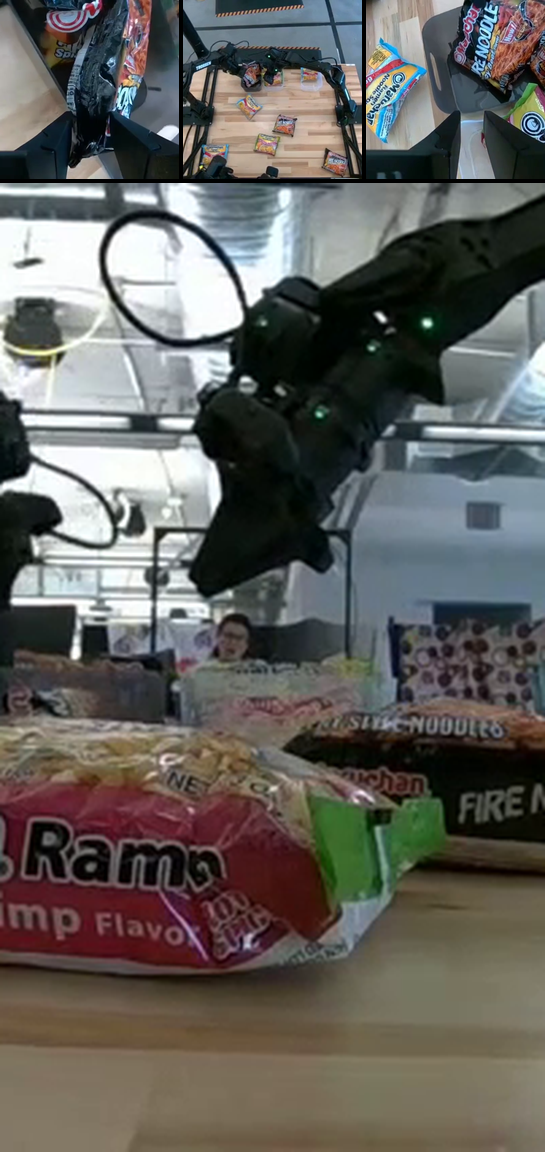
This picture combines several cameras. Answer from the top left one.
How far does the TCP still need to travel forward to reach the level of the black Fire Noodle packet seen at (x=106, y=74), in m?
approximately 0.006 meters
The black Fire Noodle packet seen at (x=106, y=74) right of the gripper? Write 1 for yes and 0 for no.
1
